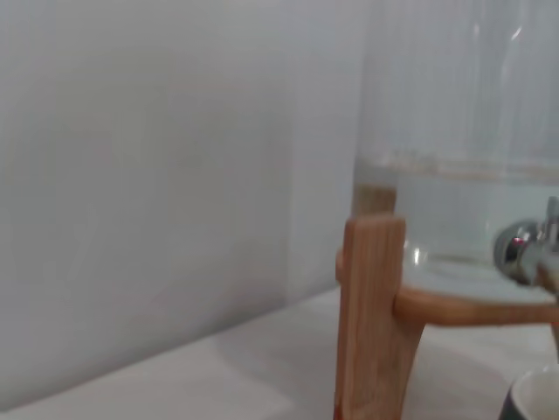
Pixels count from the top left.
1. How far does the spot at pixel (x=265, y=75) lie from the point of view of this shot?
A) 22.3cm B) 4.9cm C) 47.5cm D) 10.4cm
C
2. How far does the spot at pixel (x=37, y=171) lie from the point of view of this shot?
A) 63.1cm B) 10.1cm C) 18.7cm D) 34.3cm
D
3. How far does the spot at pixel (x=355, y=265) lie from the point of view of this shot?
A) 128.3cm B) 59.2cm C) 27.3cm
C
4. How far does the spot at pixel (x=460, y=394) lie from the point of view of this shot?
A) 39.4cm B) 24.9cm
A
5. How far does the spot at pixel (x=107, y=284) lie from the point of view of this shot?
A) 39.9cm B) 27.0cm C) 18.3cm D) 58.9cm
A
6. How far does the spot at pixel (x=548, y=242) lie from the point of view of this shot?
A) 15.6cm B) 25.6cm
B
